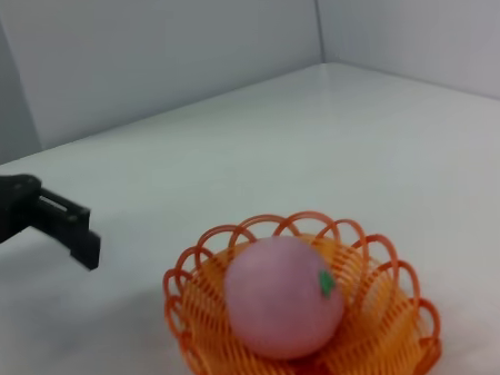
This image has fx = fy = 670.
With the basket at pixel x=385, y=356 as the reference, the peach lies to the left in the picture.
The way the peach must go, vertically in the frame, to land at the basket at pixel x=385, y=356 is down.
